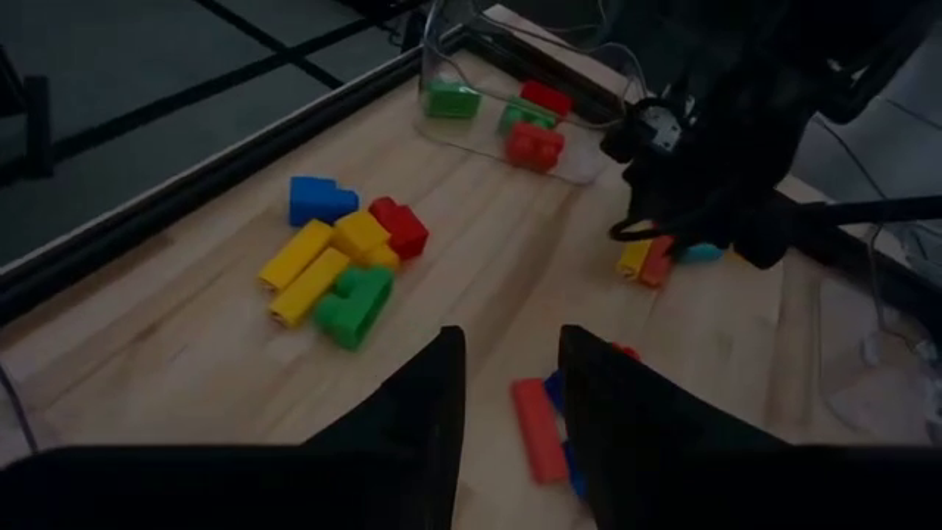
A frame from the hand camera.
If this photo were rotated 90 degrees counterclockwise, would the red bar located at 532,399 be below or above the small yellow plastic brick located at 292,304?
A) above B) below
A)
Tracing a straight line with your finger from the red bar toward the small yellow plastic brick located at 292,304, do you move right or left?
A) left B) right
A)
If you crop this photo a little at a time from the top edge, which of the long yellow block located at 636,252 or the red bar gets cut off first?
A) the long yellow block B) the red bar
A)
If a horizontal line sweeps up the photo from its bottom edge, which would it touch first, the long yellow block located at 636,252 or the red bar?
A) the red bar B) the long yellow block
A)
